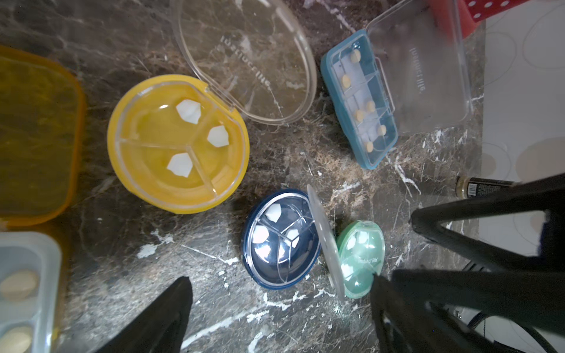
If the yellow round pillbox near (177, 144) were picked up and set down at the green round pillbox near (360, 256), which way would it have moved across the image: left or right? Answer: Right.
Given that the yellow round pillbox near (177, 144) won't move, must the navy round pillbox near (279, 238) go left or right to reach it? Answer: Left.
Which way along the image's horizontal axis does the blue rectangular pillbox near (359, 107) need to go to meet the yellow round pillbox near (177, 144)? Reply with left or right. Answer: Left.
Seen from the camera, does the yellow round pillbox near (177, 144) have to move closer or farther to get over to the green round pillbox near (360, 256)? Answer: Farther.
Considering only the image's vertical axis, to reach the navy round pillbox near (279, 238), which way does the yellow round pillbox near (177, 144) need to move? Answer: Down.
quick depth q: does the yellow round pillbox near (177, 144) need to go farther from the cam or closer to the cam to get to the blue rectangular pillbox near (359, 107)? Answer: Farther.
